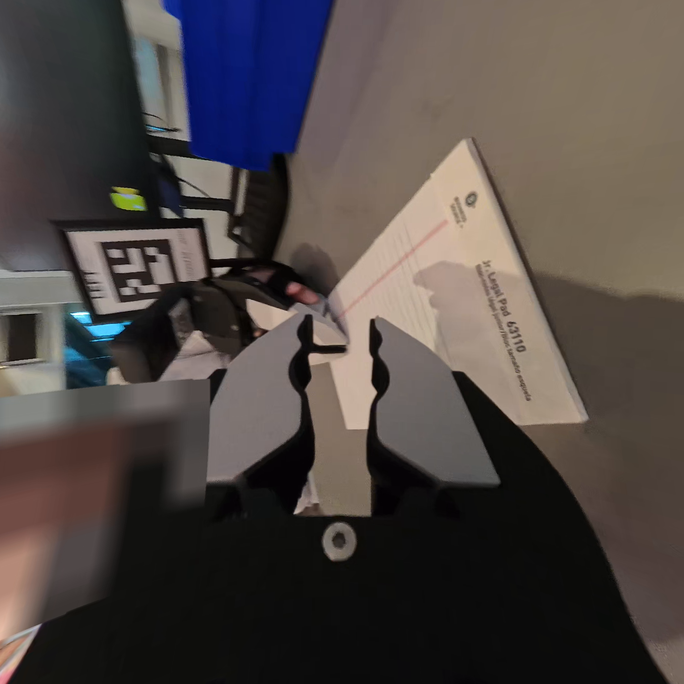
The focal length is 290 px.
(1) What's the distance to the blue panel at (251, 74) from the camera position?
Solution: It's 9 in away.
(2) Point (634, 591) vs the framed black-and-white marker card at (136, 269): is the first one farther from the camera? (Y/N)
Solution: N.
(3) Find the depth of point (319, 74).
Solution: 9 in or so.
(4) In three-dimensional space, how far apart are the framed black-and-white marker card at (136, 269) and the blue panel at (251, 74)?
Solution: I'd say 27 in.
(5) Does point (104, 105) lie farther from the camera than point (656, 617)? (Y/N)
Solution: Y.
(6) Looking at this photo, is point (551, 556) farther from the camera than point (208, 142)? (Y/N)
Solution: N.
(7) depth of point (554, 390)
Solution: I'd estimate 4 in.
